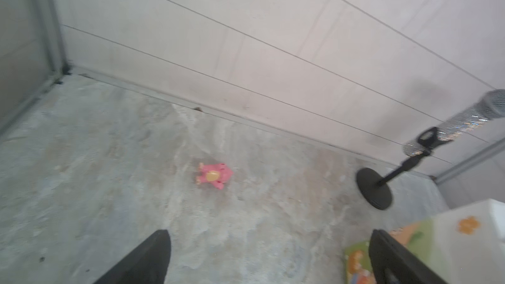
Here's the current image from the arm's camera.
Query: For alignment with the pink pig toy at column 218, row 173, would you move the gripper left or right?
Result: Left
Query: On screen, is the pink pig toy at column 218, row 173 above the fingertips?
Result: Yes
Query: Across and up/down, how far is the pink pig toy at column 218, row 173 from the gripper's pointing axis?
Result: Left: 97 millimeters / down: 170 millimeters
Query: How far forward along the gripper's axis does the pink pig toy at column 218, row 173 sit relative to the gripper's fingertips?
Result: 232 millimeters
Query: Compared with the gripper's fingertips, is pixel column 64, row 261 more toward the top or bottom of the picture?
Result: Bottom
